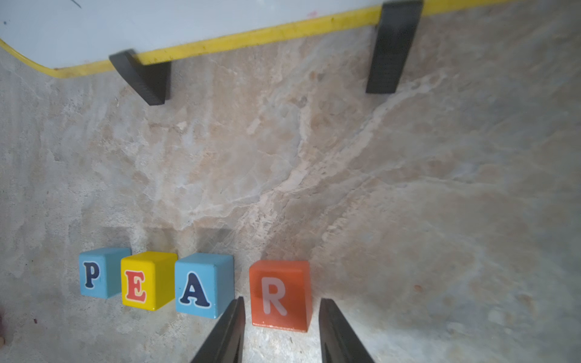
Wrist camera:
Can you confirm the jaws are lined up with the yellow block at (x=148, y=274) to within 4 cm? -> no
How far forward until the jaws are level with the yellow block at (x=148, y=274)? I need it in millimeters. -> approx. 31 mm
